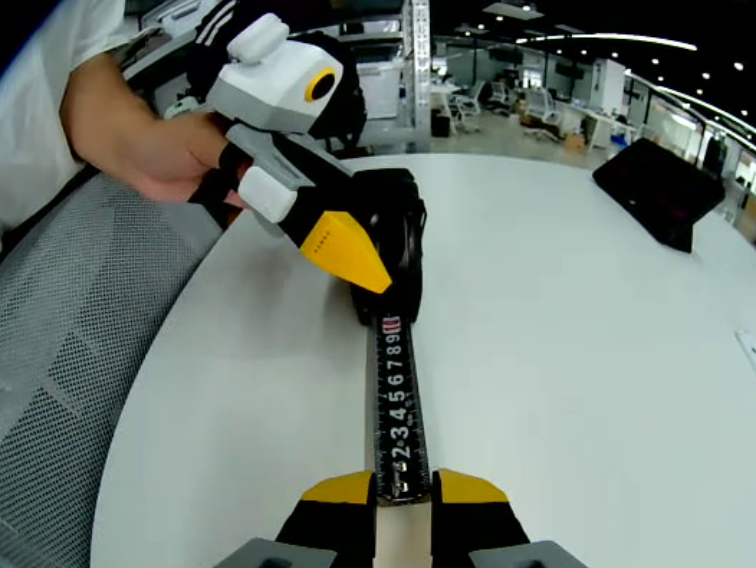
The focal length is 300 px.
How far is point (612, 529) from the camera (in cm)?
9.9
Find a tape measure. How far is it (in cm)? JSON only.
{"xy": [398, 439], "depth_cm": 12.2}
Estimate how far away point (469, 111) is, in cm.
381.9
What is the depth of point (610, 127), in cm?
280.4
